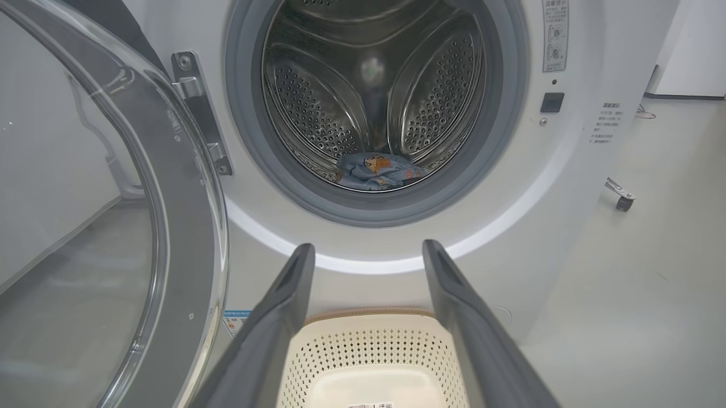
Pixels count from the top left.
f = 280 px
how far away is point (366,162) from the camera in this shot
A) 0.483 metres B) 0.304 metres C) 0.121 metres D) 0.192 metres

A

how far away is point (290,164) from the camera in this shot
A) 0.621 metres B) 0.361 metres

B

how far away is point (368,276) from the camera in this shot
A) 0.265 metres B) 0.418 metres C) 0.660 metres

B

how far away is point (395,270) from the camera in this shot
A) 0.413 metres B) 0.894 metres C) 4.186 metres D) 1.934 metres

A

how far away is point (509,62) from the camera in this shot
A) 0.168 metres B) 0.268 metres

B

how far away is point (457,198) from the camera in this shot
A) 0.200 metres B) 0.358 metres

B

